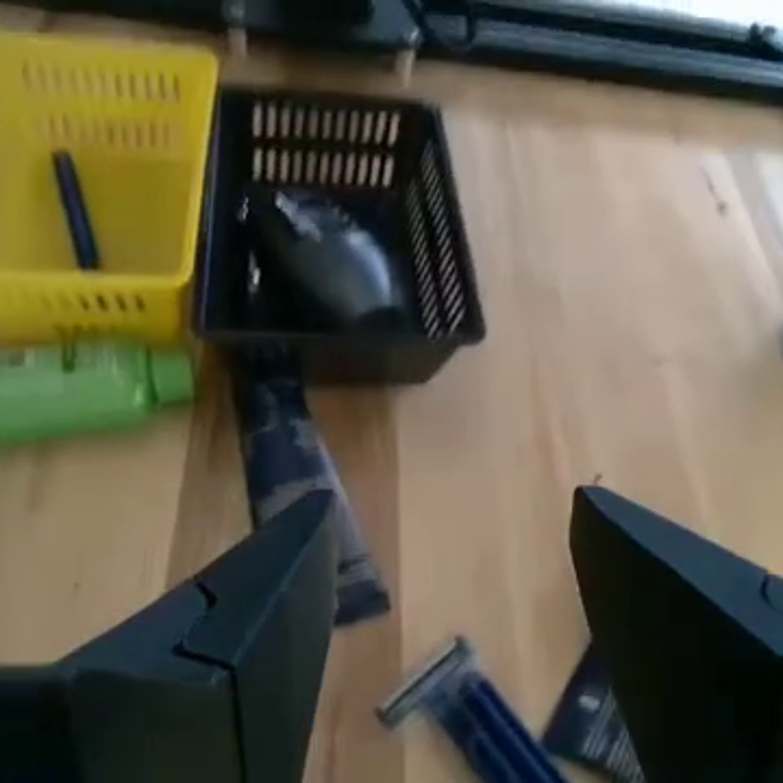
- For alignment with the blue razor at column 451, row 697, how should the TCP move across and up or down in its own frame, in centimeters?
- Right 0.8 centimeters / down 13.3 centimeters.
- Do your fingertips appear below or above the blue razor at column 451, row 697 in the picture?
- Above.
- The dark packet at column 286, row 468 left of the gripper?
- Yes.
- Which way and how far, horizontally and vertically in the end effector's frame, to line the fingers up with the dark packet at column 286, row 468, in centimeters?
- Left 5.3 centimeters / down 6.5 centimeters.
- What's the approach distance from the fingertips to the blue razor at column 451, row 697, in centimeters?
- About 9.9 centimeters.
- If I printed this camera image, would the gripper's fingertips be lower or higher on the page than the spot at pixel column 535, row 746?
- Higher.
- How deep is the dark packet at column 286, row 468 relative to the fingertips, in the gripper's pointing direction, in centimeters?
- About 14.3 centimeters.
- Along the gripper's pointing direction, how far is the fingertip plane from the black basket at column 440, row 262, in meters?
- About 0.226 meters.
